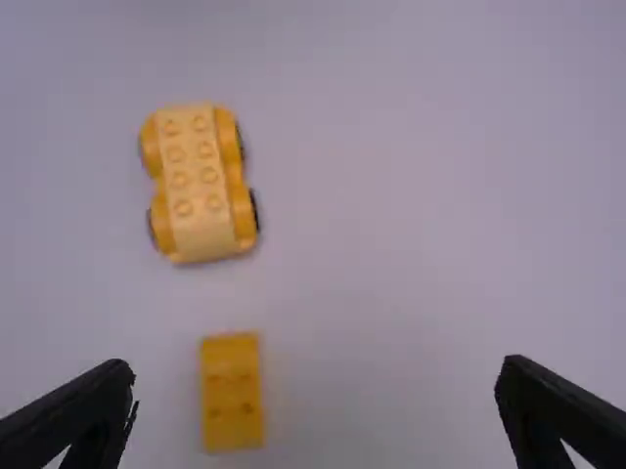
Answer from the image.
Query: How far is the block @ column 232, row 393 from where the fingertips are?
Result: 0.131 m
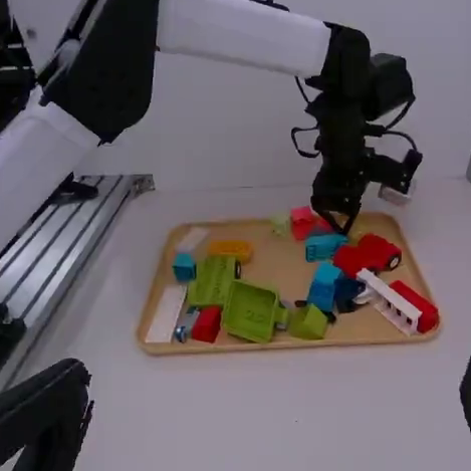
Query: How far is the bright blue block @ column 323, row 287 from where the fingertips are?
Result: 0.424 m
